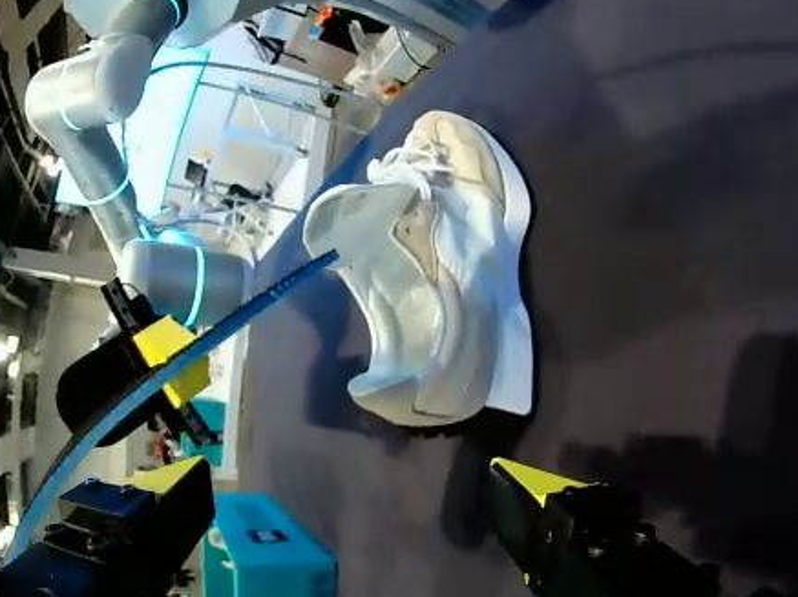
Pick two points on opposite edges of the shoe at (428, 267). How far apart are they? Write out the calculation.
Real size ≈ 14.0 cm
Opposite edges: (333, 269), (519, 267)
Size in pixels = √((519 − 333)² + (269 − 267)²) = 186 px
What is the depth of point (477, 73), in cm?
34.8
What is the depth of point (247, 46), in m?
2.468
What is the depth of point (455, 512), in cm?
29.2
